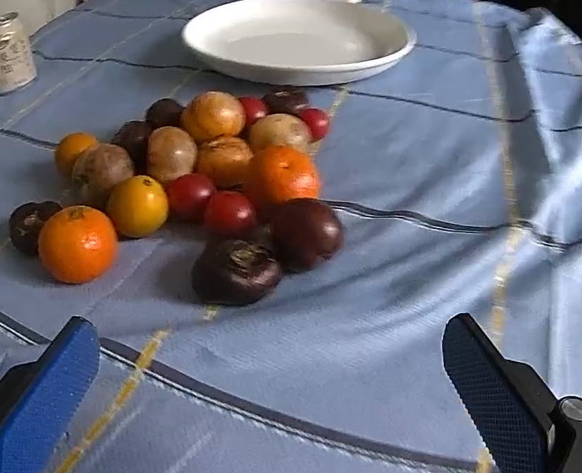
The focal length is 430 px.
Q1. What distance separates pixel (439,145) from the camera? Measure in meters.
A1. 0.336

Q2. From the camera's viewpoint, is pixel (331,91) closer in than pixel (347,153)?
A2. nope

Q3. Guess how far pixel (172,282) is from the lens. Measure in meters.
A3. 0.231

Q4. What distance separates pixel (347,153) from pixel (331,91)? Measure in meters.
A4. 0.102

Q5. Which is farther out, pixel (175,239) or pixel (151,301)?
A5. pixel (175,239)

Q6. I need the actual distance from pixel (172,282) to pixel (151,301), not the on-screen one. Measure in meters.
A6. 0.017

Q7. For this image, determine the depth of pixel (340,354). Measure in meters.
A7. 0.197

